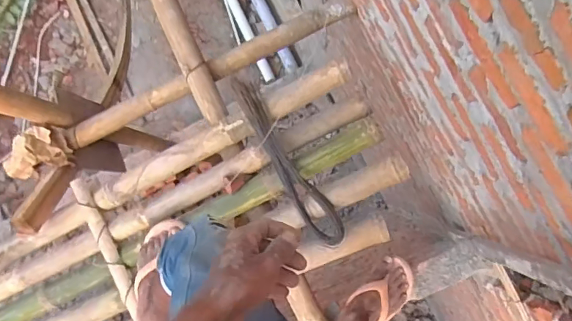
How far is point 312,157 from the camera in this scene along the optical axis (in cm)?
108.7

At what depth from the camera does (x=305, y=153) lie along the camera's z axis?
3.565 ft

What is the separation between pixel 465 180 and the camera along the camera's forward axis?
38.23 inches

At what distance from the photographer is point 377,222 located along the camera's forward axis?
1066 millimetres

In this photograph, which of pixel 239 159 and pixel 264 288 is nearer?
pixel 264 288

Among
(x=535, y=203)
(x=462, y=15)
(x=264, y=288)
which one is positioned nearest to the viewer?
(x=264, y=288)

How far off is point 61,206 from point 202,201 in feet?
1.095

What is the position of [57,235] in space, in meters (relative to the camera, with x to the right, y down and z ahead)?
(-0.540, 0.178, 1.137)

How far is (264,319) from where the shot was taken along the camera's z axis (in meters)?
0.633

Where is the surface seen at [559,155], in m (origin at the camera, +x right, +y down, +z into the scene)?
(0.305, -0.005, 0.535)

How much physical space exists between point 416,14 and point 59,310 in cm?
104.2

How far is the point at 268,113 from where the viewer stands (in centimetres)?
107.6

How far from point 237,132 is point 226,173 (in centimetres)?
10.4

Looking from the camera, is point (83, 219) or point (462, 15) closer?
point (462, 15)

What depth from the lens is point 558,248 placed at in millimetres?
667

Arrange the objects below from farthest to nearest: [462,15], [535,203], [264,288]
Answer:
1. [535,203]
2. [462,15]
3. [264,288]

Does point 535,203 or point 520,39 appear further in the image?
point 535,203

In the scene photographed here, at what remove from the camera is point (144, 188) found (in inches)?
44.13

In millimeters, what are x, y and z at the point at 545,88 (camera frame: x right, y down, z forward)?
(272, -75, 502)

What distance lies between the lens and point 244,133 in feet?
3.554

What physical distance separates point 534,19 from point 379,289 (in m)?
0.819

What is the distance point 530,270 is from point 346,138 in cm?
46.9

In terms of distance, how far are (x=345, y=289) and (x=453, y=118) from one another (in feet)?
2.332
